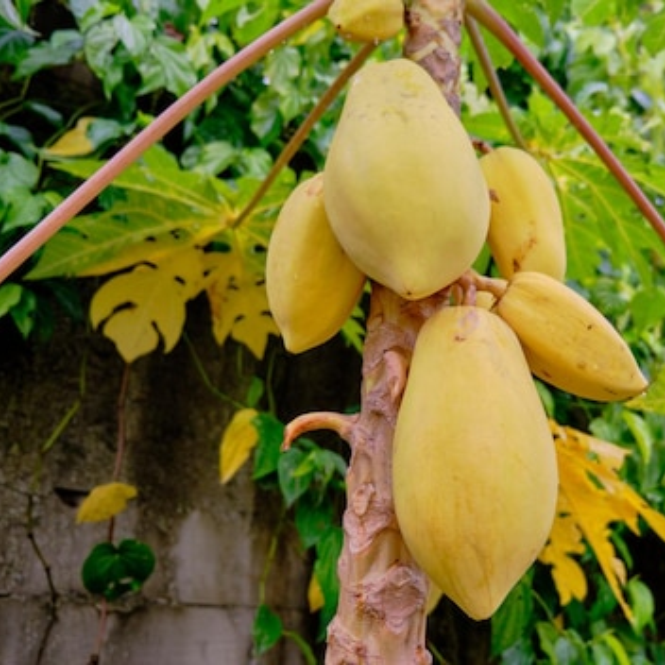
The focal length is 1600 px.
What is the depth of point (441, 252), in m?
1.178
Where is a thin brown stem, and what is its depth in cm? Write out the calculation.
Pixel: (305, 129)
Endpoints: (233, 225), (369, 44)
Span in the image = √((369 - 233)² + (225 - 44)²) = 226 px
Actual span ≈ 21.9 cm
Depth = focal length · actual span / span in the image = 1600 · 21.9 / 226 = 155.0 cm
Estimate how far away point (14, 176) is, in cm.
192.1
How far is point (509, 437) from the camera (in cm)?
112.7
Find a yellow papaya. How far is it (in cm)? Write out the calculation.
Pixel: (473, 458)
Endpoints: (465, 306), (480, 616)
Span in the image = √((480 - 465)² + (616 - 306)²) = 310 px
Actual span ≈ 21.9 cm
Depth = focal length · actual span / span in the image = 1600 · 21.9 / 310 = 113.0 cm
